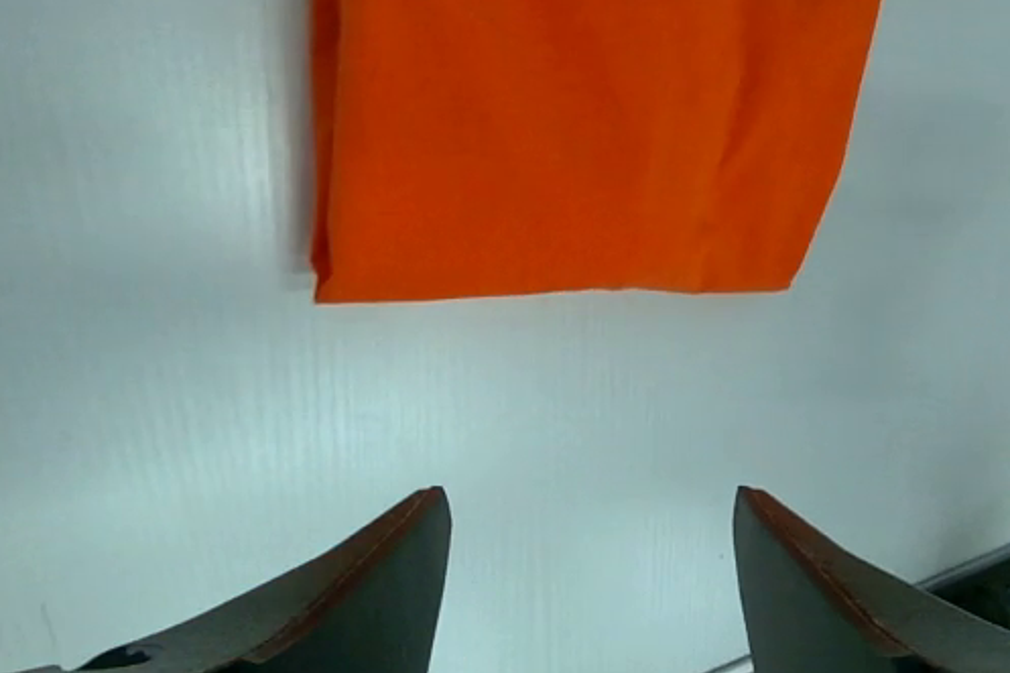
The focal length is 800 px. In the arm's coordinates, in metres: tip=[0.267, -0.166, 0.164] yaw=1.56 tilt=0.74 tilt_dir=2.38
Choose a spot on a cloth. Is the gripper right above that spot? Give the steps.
Cloth: at (567, 100)
Spot straight below the gripper: (328, 326)
Gap right in the picture ≈ 0.069 m
Gap up in the picture ≈ 0.073 m
Picture right, in the arm's axes = (cos(yaw), sin(yaw)) = (cos(1.56), sin(1.56)) = (0.011, 1.000)
Picture up, in the arm's axes = (-sin(yaw), cos(yaw)) = (-1.000, 0.011)
Move = gap right × picture right + gap up × picture up = 0.069 × (0.011, 1.000) + 0.073 × (-1.000, 0.011) = (-0.072, 0.070) m
Target = tip + move = (0.267, -0.166) + (-0.072, 0.070) = (0.195, -0.096) m
Length of the move = √((-0.072)² + 0.070²) = 0.100 m
Lined up (within 0.02 m)? 0.100 ≥ 0.02, so no
